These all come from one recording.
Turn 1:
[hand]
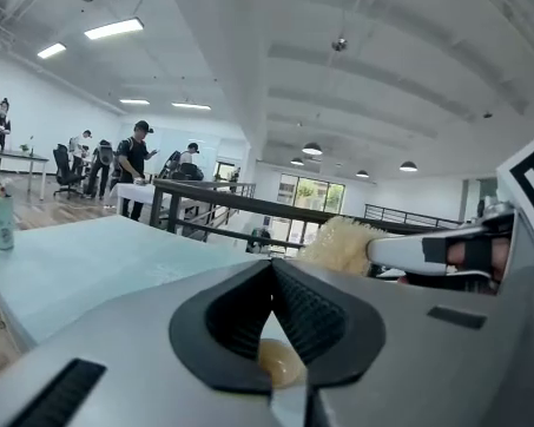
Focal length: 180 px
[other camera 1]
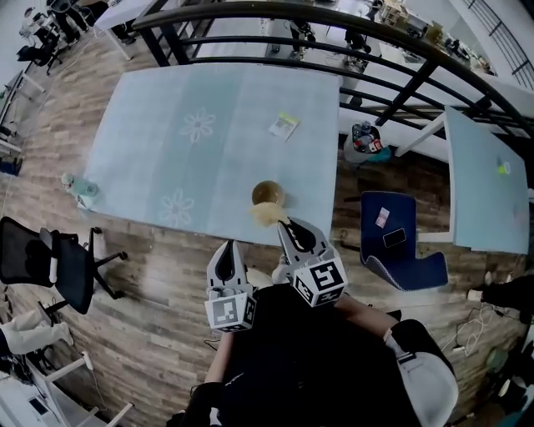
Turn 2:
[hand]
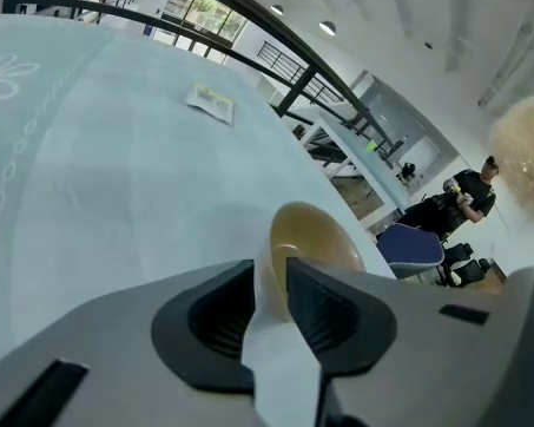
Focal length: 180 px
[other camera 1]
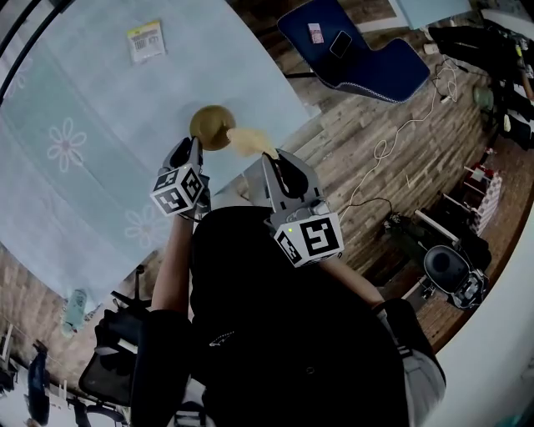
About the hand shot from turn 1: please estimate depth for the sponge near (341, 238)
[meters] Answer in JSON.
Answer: {"answer_m": 0.19}
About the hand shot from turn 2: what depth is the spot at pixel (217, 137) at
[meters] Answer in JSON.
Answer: {"answer_m": 0.24}
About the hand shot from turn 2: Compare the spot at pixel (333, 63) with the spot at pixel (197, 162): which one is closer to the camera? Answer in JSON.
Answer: {"answer": "spot at pixel (197, 162)"}
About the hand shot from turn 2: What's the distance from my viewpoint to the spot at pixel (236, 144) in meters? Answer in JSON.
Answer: {"answer_m": 0.25}
